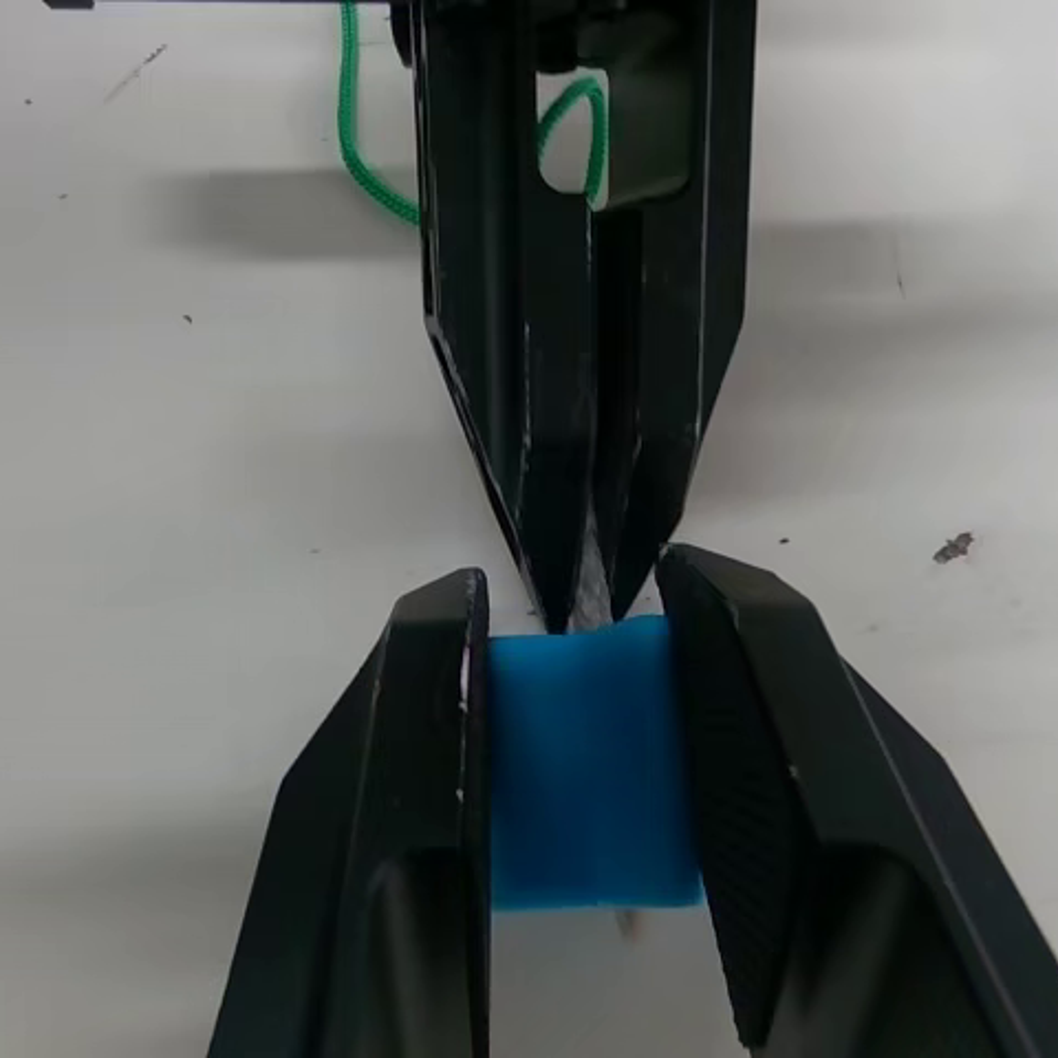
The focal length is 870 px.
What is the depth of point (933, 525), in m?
0.122
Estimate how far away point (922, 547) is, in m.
0.121
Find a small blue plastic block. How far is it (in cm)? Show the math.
Pixel: (591, 827)
Edge pixels: (589, 632), (596, 903)
Apparent size = sqrt((596 - 589)**2 + (903 - 632)**2) = 271 px
Physical size ~ 2.6 cm
Depth = focal length * physical size / apparent size = 870 * 2.6 / 271 = 8.3 cm
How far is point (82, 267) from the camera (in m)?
0.129
